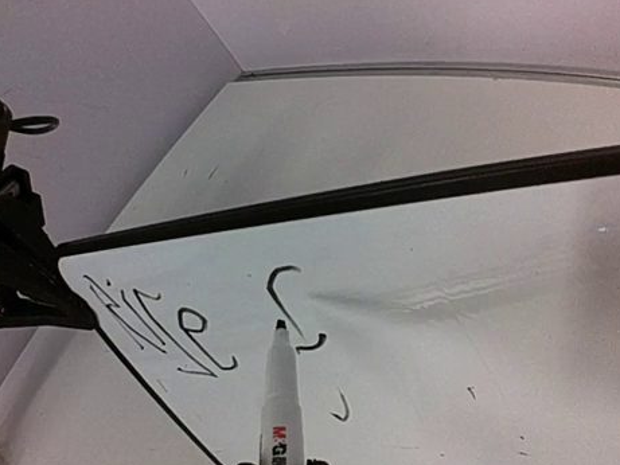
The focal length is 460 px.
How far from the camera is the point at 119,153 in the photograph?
2.228 ft

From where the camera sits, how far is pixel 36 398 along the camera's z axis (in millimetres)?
505

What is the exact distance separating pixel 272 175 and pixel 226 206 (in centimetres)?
6.6

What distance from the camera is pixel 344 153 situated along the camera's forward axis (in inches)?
19.63

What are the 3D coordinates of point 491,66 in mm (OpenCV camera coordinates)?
(214, -195, 494)

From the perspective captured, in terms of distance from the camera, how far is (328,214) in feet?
0.436

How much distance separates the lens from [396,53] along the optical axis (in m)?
0.579

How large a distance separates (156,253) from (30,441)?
0.475 metres

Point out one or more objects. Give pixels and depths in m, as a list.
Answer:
- white marker (277, 419): 0.104 m

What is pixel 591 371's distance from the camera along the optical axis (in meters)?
0.135

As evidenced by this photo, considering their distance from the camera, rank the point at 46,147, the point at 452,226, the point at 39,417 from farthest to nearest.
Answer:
the point at 46,147
the point at 39,417
the point at 452,226

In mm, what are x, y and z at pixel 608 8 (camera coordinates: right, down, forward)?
(293, -219, 354)

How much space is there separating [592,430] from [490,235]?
10.6 centimetres

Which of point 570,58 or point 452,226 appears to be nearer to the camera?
point 452,226

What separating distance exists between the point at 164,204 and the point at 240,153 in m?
0.129

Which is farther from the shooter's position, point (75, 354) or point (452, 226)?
point (75, 354)

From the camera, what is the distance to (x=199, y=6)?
2.320 feet

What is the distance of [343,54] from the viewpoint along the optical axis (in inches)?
25.17
